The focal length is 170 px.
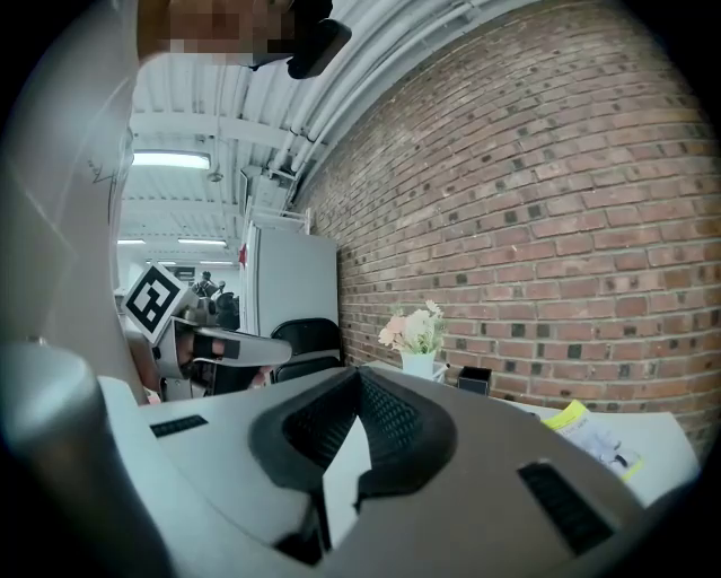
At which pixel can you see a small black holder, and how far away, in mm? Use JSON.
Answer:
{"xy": [474, 379], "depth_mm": 382}

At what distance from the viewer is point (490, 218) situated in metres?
0.457

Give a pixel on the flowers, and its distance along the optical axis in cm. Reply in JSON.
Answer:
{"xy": [413, 331], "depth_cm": 32.4}

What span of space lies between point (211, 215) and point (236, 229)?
2.052 ft

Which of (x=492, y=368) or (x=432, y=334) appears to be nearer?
(x=432, y=334)

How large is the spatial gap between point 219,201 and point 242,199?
64.7cm

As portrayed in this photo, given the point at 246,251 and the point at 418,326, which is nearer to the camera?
the point at 418,326

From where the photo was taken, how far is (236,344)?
0.142 meters

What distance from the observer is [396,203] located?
788 millimetres

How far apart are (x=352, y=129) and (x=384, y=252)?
3.862 feet

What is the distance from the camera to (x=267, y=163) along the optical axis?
1.797 meters

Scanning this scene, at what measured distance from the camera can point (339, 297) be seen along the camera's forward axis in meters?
1.243

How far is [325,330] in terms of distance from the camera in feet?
3.237

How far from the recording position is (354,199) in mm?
1077

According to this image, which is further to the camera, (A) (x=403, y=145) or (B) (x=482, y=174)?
(A) (x=403, y=145)

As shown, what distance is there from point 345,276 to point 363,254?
0.238m

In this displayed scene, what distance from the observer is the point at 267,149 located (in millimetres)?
1593

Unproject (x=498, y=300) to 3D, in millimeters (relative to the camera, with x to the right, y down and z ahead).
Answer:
(436, 39, 454)

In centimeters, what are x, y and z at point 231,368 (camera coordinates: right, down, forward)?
(-15.2, 9.5, 16.3)
